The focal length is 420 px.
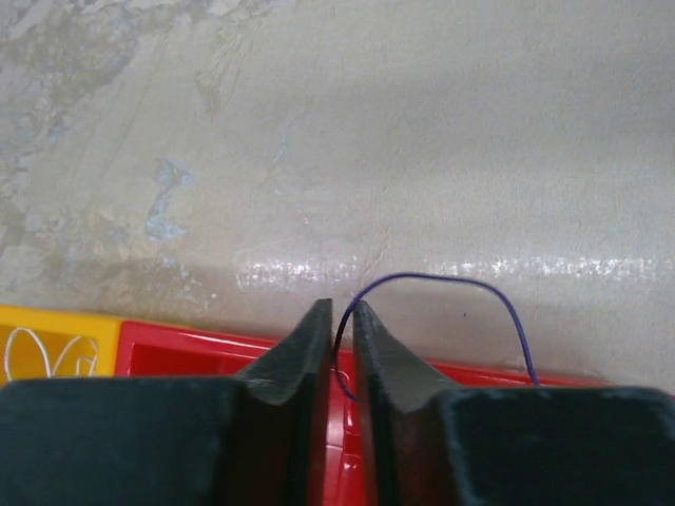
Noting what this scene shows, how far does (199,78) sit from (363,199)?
14.8cm

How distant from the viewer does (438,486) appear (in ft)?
0.125

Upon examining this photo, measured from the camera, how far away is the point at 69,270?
29.9 cm

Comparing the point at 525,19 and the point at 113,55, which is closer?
the point at 525,19

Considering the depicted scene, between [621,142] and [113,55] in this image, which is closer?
[621,142]

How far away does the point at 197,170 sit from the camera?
0.280 meters

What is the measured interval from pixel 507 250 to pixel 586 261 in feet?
0.133

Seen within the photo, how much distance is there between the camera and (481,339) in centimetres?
22.8

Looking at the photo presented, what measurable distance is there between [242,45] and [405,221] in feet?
0.548

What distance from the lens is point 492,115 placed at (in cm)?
23.7

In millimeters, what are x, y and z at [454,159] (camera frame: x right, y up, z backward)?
(63, 58, -240)

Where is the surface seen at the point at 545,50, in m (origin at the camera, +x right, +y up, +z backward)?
(0.114, 0.119, -0.233)

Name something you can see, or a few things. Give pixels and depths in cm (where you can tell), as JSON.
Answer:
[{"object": "red plastic bin", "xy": [212, 353], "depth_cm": 18.0}, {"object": "thin purple wire", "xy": [443, 278]}]

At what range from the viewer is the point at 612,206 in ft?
0.716

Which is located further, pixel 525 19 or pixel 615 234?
pixel 525 19

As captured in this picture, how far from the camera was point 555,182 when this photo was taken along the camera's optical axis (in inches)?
8.90

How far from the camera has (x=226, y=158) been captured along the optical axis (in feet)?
0.906

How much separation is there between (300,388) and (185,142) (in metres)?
0.258
